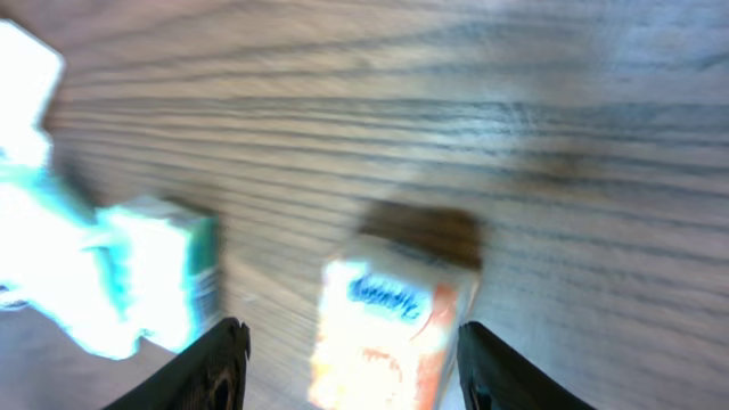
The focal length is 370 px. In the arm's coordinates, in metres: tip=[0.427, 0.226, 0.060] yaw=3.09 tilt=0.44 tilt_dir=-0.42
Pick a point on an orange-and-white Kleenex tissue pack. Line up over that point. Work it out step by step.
Orange-and-white Kleenex tissue pack: at (399, 294)
Where the gripper would land: (401, 281)
Gap right in the image ≈ 0.000 m
Gap up in the image ≈ -0.003 m
Image right, in the arm's axes = (cos(yaw), sin(yaw)) = (cos(3.09), sin(3.09)) = (-0.999, 0.052)
Image up, in the arm's axes = (-sin(yaw), cos(yaw)) = (-0.052, -0.999)
Move = gap right × image right + gap up × image up = 0.000 × (-0.999, 0.052) + (-0.003) × (-0.052, -0.999) = (0.000, 0.003) m
Goal = tip + move = (0.427, 0.226) + (0.000, 0.003) = (0.427, 0.229) m
Distance to move = √(0.000² + 0.003²) = 0.003 m
Lined up to begin with (within 0.02 m)? 0.003 < 0.02, so yes
